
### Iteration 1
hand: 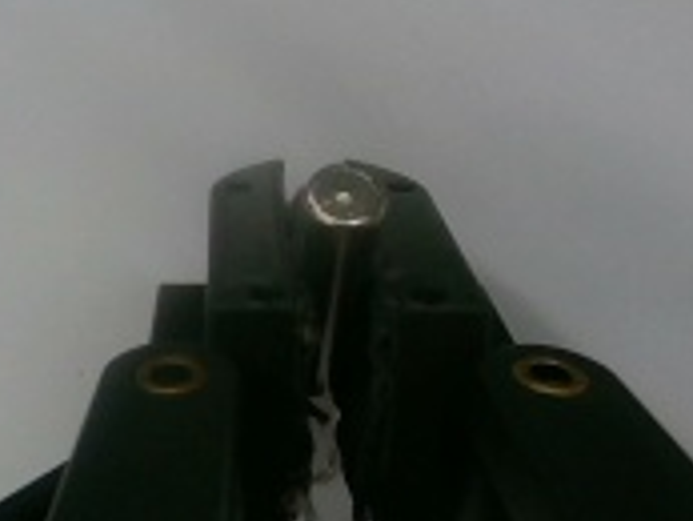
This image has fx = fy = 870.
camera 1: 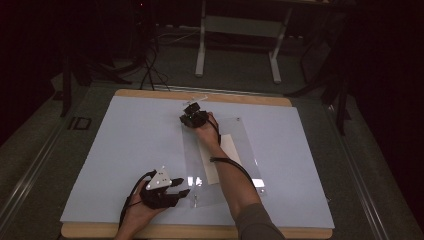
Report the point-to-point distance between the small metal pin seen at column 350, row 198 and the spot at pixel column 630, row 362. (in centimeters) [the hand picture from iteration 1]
6.3

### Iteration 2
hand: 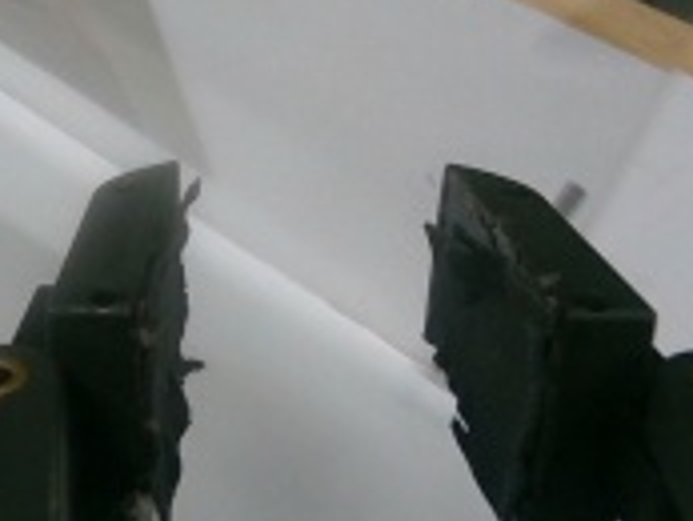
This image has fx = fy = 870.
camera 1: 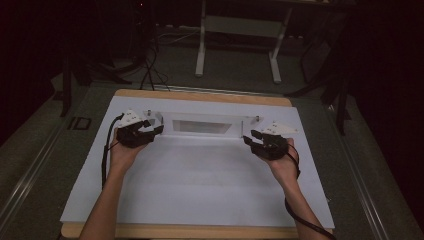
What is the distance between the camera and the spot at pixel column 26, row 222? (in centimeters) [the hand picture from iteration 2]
26.6
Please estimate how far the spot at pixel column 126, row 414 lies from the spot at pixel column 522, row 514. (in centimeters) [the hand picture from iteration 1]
3.1
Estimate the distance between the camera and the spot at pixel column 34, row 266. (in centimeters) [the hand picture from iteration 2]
25.6
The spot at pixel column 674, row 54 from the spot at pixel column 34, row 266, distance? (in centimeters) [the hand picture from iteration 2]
29.4
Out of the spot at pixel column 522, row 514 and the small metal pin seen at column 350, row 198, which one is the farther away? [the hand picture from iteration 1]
small metal pin seen at column 350, row 198
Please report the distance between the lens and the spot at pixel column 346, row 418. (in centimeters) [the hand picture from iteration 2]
24.5
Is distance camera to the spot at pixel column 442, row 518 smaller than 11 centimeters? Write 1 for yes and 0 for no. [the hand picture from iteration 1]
1
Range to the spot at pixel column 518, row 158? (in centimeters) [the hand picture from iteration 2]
32.0
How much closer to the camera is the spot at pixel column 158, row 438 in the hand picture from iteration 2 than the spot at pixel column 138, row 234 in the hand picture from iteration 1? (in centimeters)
6.0
